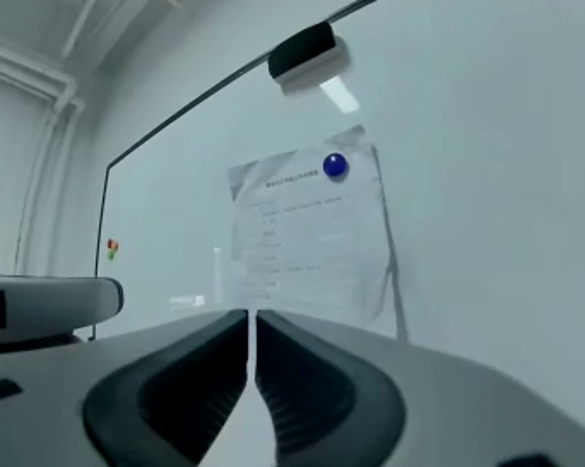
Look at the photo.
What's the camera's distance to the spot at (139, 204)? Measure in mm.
544 millimeters from the camera.
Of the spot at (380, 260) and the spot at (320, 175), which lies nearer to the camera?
Closer: the spot at (380, 260)
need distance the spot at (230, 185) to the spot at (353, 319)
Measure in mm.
Around 255 millimeters.
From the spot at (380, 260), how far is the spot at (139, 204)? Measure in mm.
~538 millimeters
